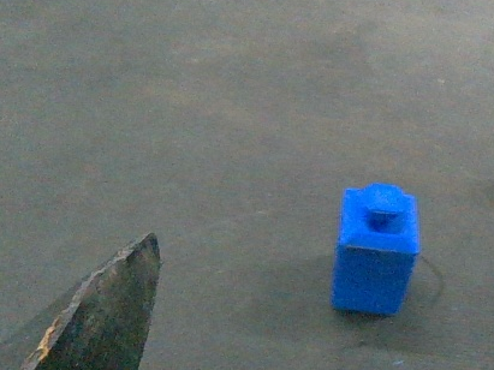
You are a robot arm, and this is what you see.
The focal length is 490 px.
I'm about to grab the blue bin. How wide is it? Reply in plain English. Answer: From the image, the width of the blue bin is estimated at 4.5 centimetres.
From the camera, how far is the blue bin? Reply in plain English. Answer: The distance between the camera and the blue bin comes out to 27.4 centimetres.
